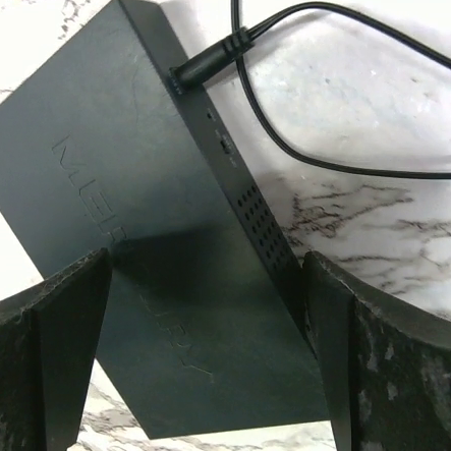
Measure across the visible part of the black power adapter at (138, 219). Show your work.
Physical size ≈ 15.4 cm
Endpoints: (49, 58), (253, 427)
Size in the image = √((253 − 49)² + (427 − 58)²) = 422 px
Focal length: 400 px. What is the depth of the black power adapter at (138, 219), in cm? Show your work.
Distance from the camera = focal length × physical size / size in the image = 400 × 15.4 / 422 = 14.6 cm
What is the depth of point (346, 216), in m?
0.140
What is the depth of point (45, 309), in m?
0.095
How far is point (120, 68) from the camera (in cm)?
12.3
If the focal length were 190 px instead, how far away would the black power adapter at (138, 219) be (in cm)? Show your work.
Distance from the camera = focal length × physical size / size in the image = 190 × 15.4 / 422 = 6.9 cm
